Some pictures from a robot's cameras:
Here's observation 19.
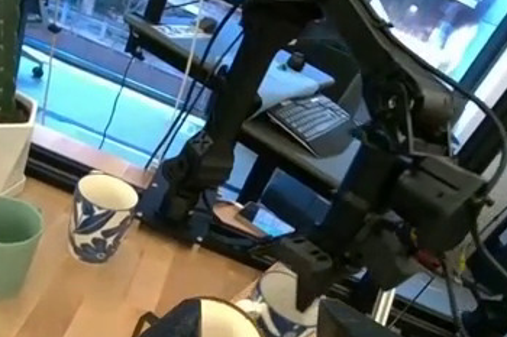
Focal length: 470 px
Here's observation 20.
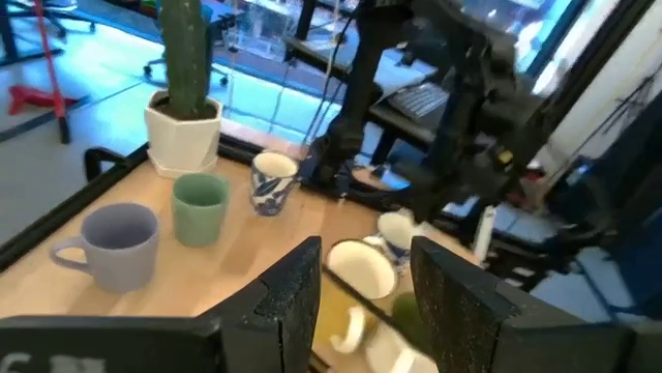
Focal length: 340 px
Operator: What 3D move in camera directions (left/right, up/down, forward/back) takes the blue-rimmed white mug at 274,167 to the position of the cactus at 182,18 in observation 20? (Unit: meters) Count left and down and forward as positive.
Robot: [0.125, -0.224, -0.112]
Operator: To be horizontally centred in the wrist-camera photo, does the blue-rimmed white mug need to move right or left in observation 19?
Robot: right
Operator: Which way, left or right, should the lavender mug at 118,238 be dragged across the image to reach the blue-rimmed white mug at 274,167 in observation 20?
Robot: right
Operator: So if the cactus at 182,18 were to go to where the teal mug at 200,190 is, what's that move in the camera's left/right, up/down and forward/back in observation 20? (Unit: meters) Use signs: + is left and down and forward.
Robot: [-0.014, 0.267, 0.042]
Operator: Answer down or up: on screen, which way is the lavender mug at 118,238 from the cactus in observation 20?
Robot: down
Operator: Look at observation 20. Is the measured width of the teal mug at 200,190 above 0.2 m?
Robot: Nope
